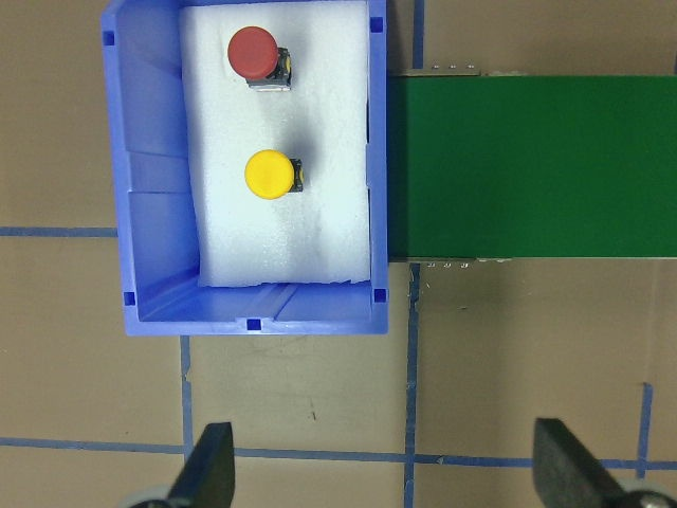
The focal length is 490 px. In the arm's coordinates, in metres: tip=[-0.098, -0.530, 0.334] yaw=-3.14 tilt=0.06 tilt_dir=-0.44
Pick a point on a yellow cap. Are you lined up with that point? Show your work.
Yellow cap: pixel (269, 171)
Spot straight below the gripper: (374, 307)
Gap right in the picture ≈ -0.079 m
Gap up in the picture ≈ 0.104 m
Picture right, in the arm's axes = (cos(yaw), sin(yaw)) = (cos(-3.14), sin(-3.14)) = (-1.000, -0.002)
Picture up, in the arm's axes = (-sin(yaw), cos(yaw)) = (0.002, -1.000)
Move = gap right * picture right + gap up * picture up = -0.079 * (-1.000, -0.002) + 0.104 * (0.002, -1.000) = (0.079, -0.104) m
Target = tip + move = (-0.098, -0.530) + (0.079, -0.104) = (-0.019, -0.634) m
Distance to move = sqrt(0.079^2 + (-0.104)^2) = 0.131 m
Lined up (within 0.02 m)? 0.131 >= 0.02, so no
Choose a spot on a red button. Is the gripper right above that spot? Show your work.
Red button: pixel (252, 48)
Spot straight below the gripper: (374, 307)
Gap right in the picture ≈ -0.088 m
Gap up in the picture ≈ 0.196 m
Picture right, in the arm's axes = (cos(yaw), sin(yaw)) = (cos(-3.14), sin(-3.14)) = (-1.000, -0.002)
Picture up, in the arm's axes = (-sin(yaw), cos(yaw)) = (0.002, -1.000)
Move = gap right * picture right + gap up * picture up = -0.088 * (-1.000, -0.002) + 0.196 * (0.002, -1.000) = (0.088, -0.196) m
Target = tip + move = (-0.098, -0.530) + (0.088, -0.196) = (-0.010, -0.726) m
Distance to move = sqrt(0.088^2 + (-0.196)^2) = 0.215 m
Lined up (within 0.02 m)? 0.215 >= 0.02, so no
